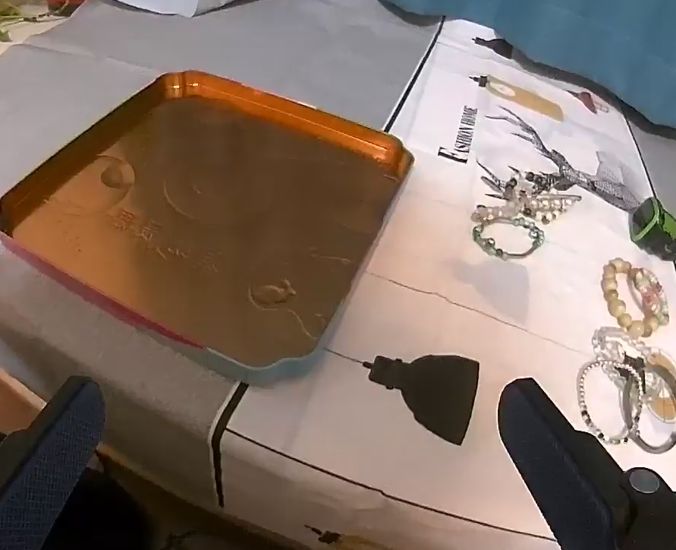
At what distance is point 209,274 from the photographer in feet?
0.932

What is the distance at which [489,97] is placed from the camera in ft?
1.718

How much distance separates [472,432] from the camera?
24.4cm

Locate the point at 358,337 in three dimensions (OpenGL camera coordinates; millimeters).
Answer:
(12, -37, -274)

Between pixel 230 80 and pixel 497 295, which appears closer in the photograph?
pixel 497 295

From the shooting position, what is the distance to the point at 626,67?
54.0cm

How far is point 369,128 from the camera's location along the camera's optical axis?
0.396 metres

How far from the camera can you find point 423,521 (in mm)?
217

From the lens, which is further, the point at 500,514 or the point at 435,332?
the point at 435,332

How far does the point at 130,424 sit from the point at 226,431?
0.075m

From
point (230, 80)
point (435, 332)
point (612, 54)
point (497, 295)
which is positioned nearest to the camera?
point (435, 332)

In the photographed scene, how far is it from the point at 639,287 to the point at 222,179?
35.8 cm

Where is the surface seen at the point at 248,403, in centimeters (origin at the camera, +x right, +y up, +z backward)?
(-4.6, -6.7, -23.5)

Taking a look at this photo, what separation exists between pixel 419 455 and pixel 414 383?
43 mm

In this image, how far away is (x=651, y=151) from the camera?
1.759 ft

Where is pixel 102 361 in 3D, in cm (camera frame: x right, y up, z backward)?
(-12.9, -5.0, -23.4)

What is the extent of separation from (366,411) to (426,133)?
293 millimetres

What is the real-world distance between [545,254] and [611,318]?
75 mm

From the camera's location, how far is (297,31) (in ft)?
1.841

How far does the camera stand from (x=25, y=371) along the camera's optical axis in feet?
0.922

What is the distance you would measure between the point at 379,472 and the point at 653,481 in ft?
0.565

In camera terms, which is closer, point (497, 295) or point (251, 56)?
point (497, 295)

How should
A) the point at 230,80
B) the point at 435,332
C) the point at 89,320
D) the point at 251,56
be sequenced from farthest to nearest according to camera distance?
1. the point at 251,56
2. the point at 230,80
3. the point at 435,332
4. the point at 89,320
